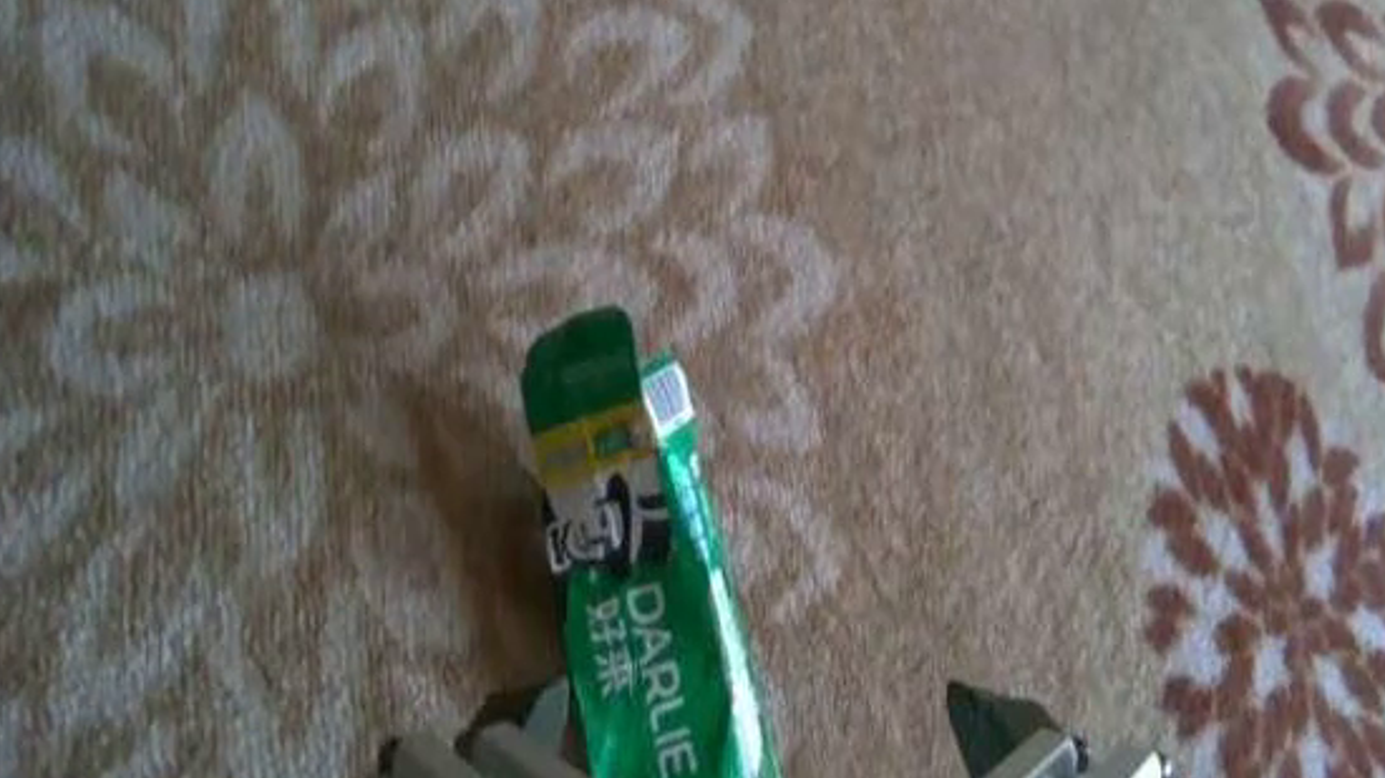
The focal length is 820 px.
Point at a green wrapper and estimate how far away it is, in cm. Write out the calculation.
Pixel: (638, 575)
Edge pixels: (560, 580), (722, 542)
Size in the image = √((722 − 560)² + (580 − 542)²) = 166 px
Actual size ≈ 5.5 cm
Distance from the camera = focal length × actual size ÷ size in the image = 820 × 5.5 ÷ 166 = 27.2 cm
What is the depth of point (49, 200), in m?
0.255
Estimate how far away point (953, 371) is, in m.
0.374
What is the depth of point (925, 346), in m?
0.371
